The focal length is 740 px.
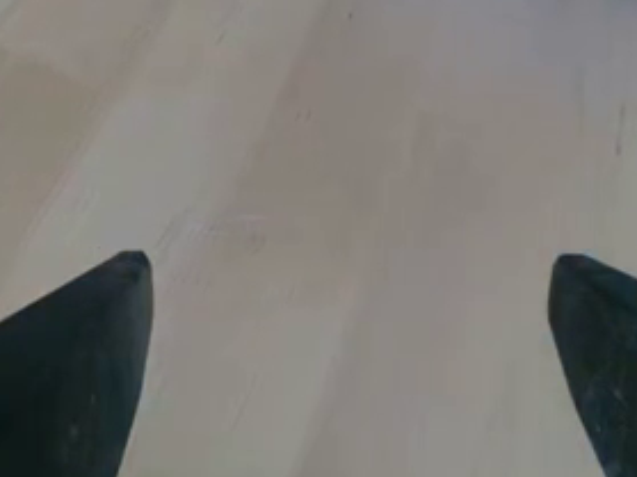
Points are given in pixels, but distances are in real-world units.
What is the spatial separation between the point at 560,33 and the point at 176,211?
15.9 cm

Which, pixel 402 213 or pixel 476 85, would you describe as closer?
pixel 402 213

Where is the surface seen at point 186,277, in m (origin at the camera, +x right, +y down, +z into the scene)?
(-0.038, 0.011, 0.212)

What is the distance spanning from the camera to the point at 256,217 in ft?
0.734

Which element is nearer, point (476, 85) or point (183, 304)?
point (183, 304)

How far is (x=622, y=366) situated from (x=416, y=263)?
13.7 cm

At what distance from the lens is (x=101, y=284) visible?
9.5 cm

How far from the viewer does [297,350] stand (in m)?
0.210

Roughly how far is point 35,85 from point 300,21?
0.092 meters

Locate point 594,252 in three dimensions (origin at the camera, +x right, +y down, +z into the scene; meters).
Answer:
(0.088, 0.004, 0.241)

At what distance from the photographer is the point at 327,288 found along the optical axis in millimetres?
219

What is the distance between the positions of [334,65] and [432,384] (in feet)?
0.362

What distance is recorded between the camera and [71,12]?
239mm

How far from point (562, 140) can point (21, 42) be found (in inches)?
7.26

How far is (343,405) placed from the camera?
8.15 inches

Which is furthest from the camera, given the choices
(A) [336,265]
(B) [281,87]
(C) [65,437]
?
(B) [281,87]

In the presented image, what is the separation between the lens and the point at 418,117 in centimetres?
24.8

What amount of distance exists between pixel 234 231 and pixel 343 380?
0.176 feet

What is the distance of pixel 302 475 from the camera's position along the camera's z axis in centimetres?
19.8

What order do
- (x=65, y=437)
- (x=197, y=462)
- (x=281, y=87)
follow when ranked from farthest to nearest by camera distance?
(x=281, y=87), (x=197, y=462), (x=65, y=437)

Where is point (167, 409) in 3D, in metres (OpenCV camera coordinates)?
(-0.040, 0.045, 0.197)

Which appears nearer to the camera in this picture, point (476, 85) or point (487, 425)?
point (487, 425)

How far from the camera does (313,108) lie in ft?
0.794
